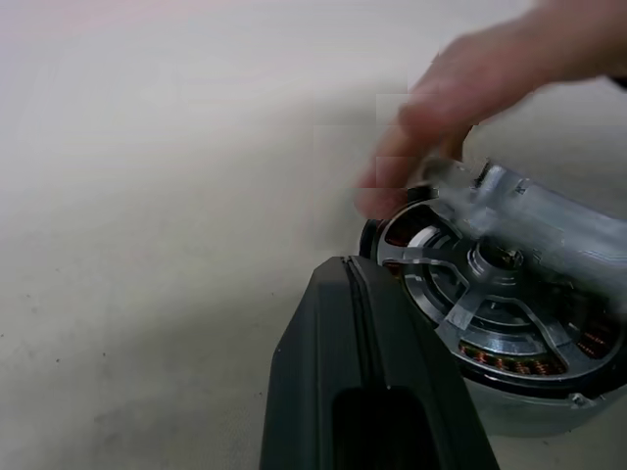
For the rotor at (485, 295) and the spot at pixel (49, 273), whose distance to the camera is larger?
the spot at pixel (49, 273)
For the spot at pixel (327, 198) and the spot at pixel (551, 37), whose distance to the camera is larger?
the spot at pixel (327, 198)
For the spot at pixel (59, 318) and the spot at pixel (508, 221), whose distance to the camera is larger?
the spot at pixel (59, 318)
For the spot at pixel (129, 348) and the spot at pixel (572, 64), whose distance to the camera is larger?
the spot at pixel (129, 348)
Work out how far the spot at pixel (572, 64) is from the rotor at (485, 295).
0.072 m
